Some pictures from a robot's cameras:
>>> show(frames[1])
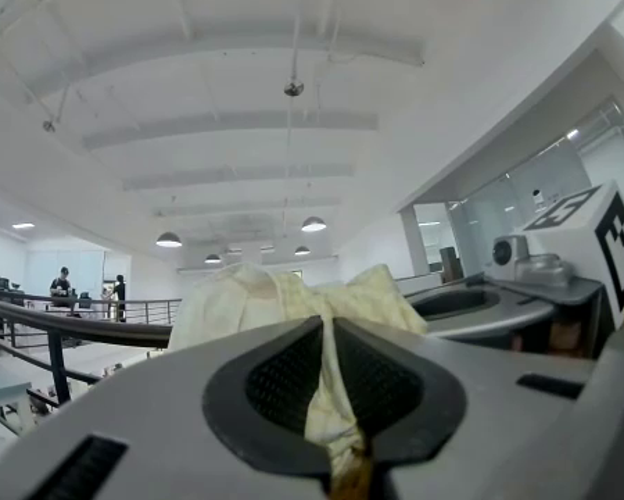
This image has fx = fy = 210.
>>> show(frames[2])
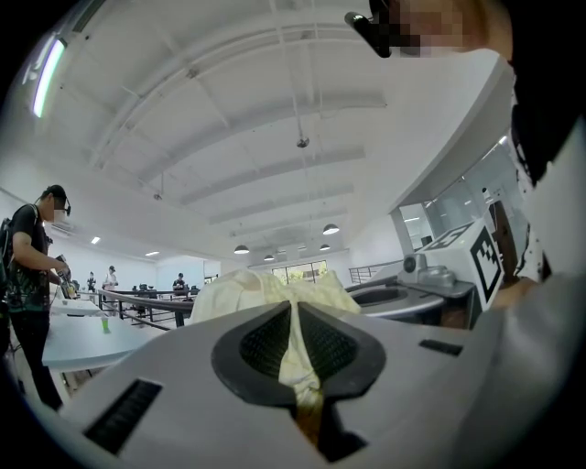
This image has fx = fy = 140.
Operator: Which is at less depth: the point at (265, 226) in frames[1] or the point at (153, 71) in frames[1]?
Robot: the point at (153, 71) in frames[1]
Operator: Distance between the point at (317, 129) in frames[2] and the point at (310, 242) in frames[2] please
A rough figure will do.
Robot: 544 cm
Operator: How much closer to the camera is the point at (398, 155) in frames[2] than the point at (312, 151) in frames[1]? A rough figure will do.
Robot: 202 cm
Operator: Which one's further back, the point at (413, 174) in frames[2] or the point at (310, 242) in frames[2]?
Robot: the point at (310, 242) in frames[2]
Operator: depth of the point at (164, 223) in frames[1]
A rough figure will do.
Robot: 536 cm
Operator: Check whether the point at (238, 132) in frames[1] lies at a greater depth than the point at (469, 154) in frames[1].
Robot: yep
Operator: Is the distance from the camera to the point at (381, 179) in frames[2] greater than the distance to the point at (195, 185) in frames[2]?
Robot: nope
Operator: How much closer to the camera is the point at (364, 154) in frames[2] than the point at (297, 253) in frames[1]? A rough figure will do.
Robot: 386 cm
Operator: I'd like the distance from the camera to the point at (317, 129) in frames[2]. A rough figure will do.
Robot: 238 cm
